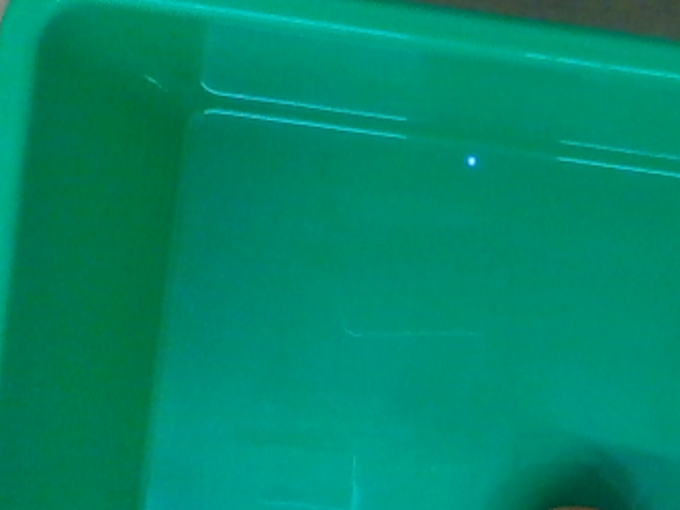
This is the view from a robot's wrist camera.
Between the spot at (x=246, y=192) and the green bin at (x=74, y=315), the distance is 9.8 centimetres.
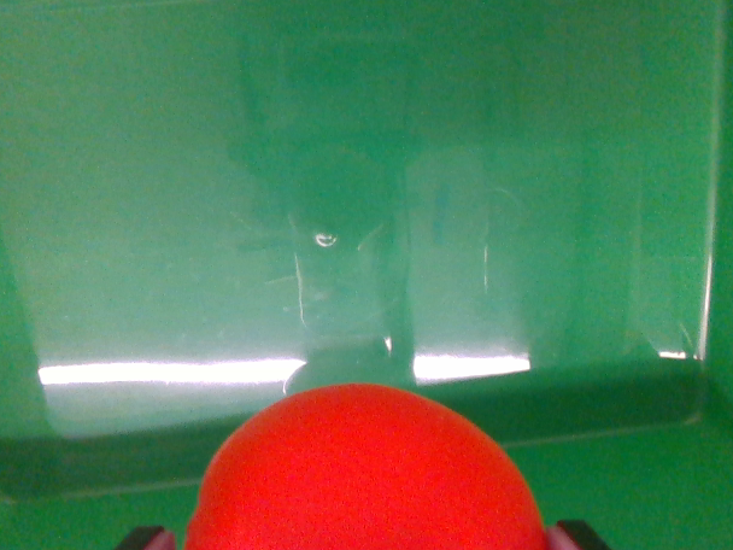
Between the spot at (x=658, y=461) and the spot at (x=432, y=302), the distance is 13.0 centimetres.
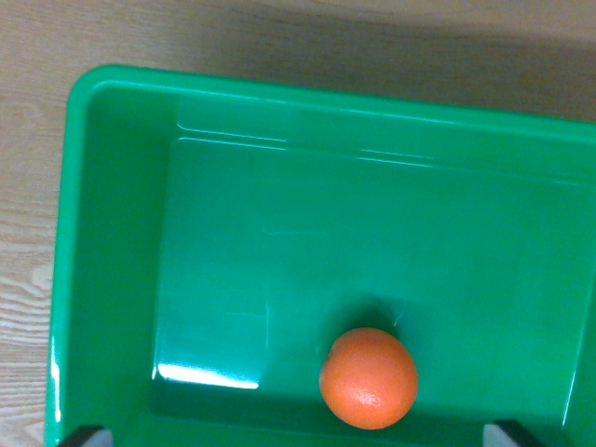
Between the light wood-grain worktop at (x=33, y=186) and the spot at (x=289, y=420), the distance is 27.3 centimetres.
